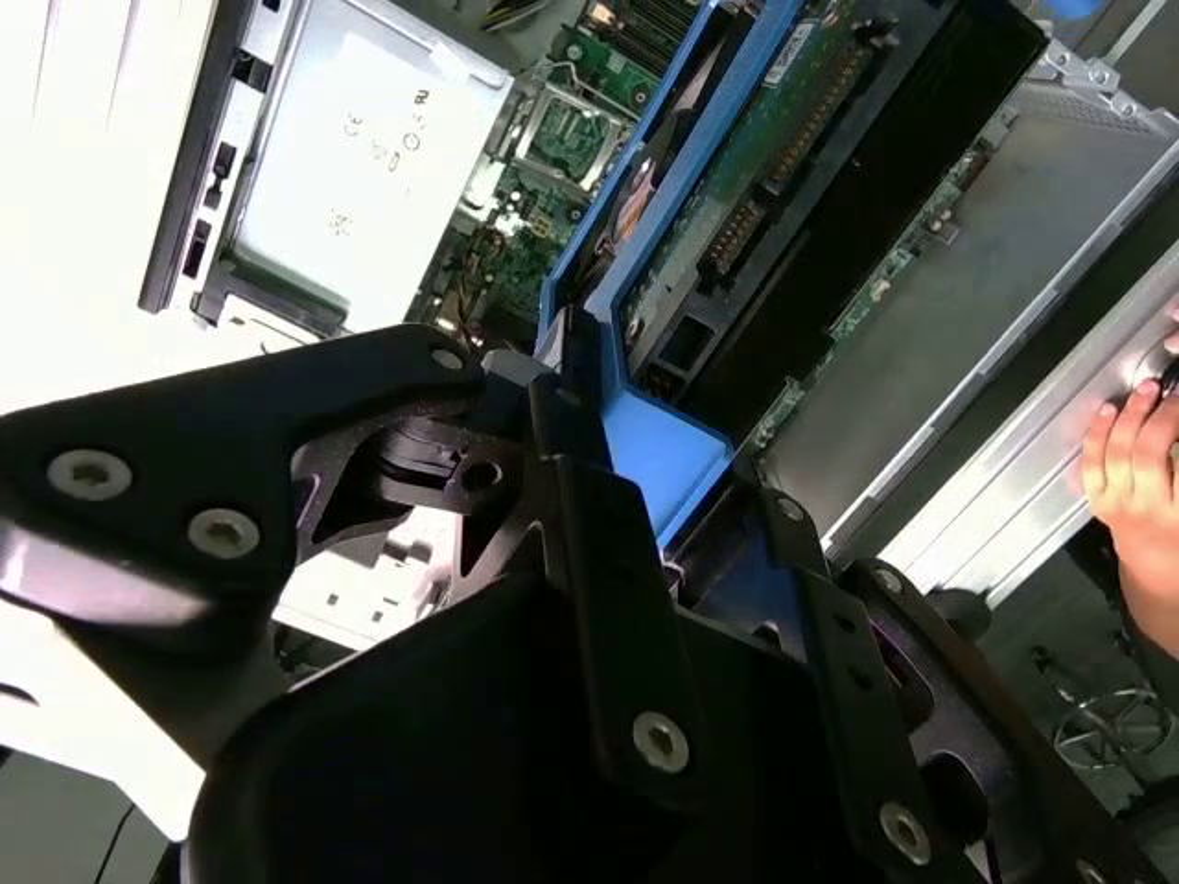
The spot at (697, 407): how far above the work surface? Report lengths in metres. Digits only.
0.342
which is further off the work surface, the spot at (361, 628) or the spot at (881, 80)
spot at (881, 80)
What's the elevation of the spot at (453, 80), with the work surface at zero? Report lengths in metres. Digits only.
0.161
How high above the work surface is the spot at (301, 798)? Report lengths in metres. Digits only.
0.433
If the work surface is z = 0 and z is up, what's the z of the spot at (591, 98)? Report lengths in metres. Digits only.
0.021
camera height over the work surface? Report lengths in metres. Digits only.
0.467
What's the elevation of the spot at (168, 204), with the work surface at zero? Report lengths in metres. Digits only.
0.173
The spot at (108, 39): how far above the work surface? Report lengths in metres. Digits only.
0.000
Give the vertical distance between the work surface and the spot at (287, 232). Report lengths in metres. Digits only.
0.161
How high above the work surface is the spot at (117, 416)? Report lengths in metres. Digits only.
0.402
